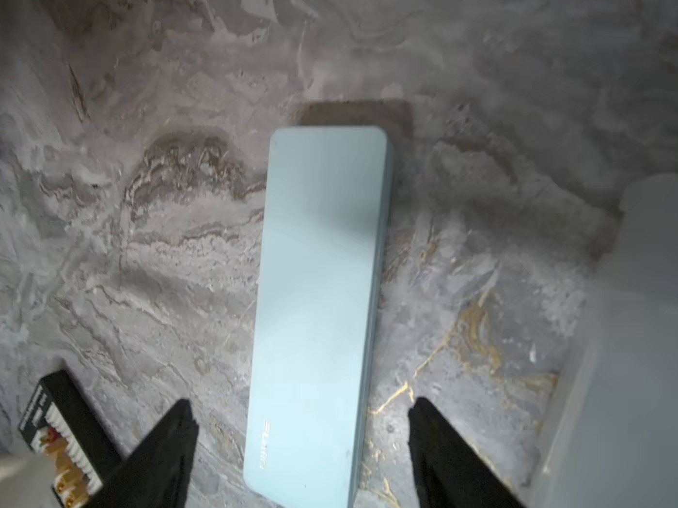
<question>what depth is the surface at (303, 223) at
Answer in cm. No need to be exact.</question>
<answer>17cm</answer>
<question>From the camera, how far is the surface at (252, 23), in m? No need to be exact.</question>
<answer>0.20m</answer>
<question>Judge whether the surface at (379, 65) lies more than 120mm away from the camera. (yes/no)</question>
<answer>yes</answer>
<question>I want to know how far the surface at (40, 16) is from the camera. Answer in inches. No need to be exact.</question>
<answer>10in</answer>
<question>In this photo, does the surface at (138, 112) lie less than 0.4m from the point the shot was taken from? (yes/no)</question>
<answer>yes</answer>
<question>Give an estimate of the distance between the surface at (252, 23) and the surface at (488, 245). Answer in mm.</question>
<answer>186mm</answer>
